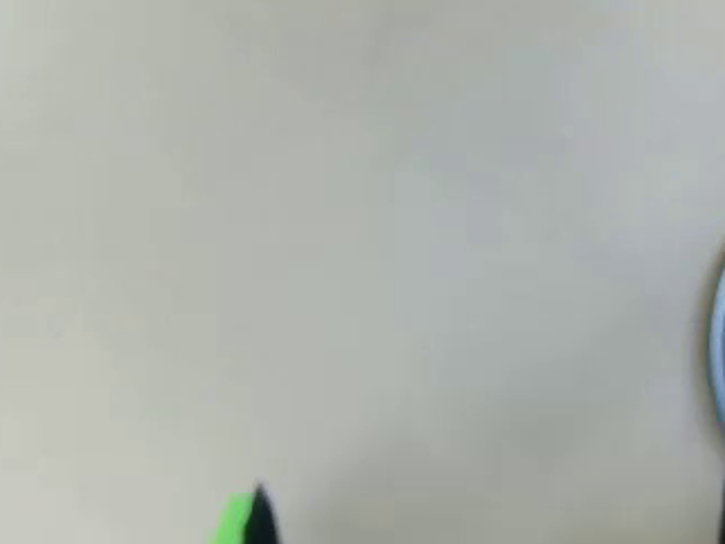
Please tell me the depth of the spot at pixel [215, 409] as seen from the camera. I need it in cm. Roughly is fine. Roughly 26 cm.
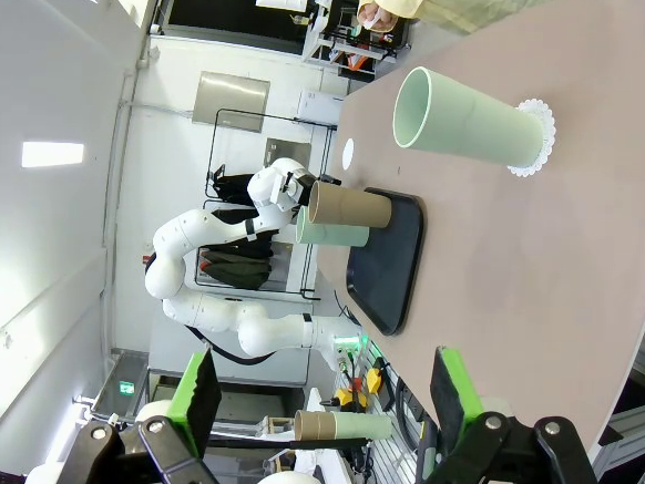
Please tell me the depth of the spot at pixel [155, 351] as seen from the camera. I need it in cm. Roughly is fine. Roughly 447 cm.
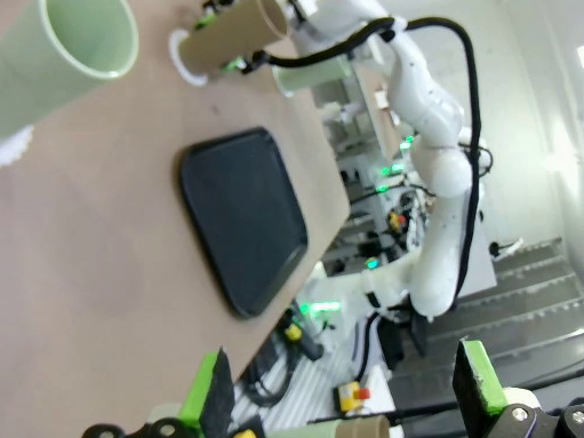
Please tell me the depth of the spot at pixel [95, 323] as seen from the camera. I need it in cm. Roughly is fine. Roughly 36 cm.
